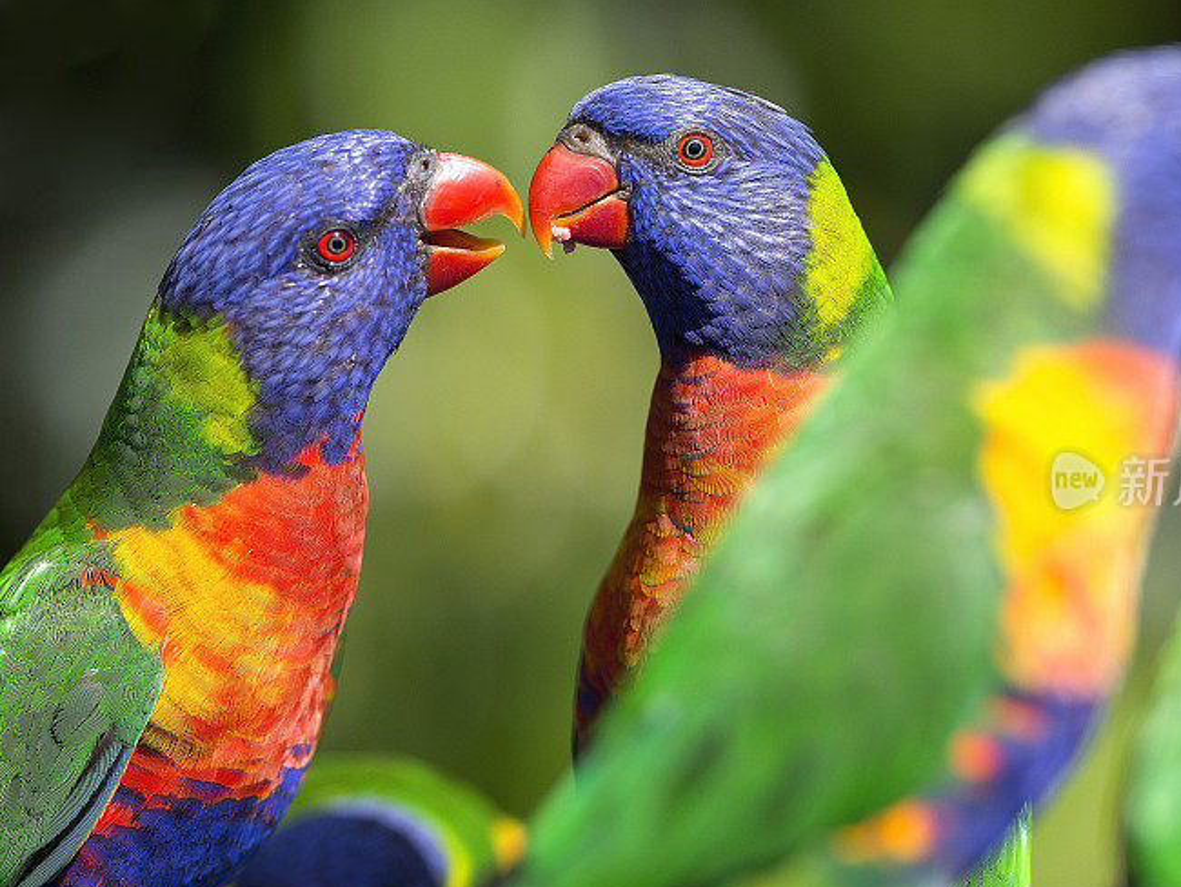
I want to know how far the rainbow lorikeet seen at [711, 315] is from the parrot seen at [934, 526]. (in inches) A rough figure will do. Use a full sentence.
Going straight from the rainbow lorikeet seen at [711, 315] to the parrot seen at [934, 526] covers 4 inches.

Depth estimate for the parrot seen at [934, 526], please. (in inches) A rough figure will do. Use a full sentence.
The parrot seen at [934, 526] sits 9 inches from the camera.

